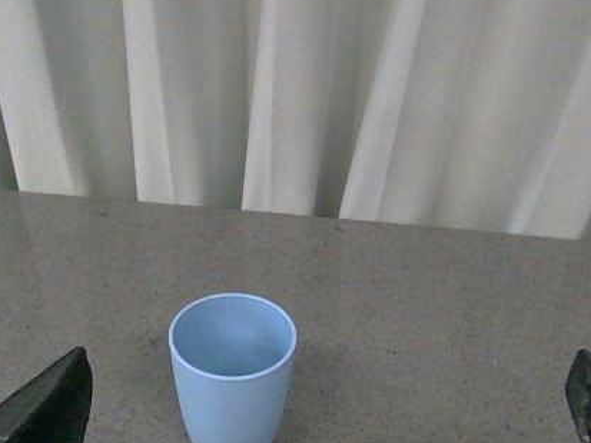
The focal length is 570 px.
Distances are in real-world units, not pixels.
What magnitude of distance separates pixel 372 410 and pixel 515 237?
13.39 inches

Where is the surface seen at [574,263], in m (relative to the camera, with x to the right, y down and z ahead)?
(0.305, 0.047, 0.633)

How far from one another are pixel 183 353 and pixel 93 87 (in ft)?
1.324

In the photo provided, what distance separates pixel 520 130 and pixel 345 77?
19.4 centimetres

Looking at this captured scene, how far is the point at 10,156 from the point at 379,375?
0.549 meters

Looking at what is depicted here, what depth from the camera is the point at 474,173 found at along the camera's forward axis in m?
0.650

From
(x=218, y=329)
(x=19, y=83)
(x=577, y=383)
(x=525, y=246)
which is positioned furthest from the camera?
(x=525, y=246)

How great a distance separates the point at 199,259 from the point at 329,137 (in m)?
0.200

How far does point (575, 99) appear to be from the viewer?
0.585 metres

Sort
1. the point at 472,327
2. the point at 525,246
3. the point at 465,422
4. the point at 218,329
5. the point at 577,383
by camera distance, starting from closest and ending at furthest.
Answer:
the point at 577,383, the point at 218,329, the point at 465,422, the point at 472,327, the point at 525,246

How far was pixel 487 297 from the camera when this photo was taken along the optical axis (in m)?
0.566

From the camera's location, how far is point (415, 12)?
0.544 m

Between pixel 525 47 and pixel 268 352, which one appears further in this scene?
pixel 525 47

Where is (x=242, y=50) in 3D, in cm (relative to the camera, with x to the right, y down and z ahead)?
(-5.6, -18.0, 61.0)

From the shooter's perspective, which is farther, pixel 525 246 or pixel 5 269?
pixel 525 246

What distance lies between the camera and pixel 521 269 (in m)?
0.617

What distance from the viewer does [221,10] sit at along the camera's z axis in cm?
58.6

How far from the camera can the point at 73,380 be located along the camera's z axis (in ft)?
0.286

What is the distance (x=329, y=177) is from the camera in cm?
67.8

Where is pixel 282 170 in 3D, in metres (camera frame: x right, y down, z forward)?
(-0.015, -0.057, 0.648)

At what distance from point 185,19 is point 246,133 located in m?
0.144

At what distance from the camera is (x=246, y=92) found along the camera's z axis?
0.633 meters

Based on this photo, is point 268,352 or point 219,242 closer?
point 268,352
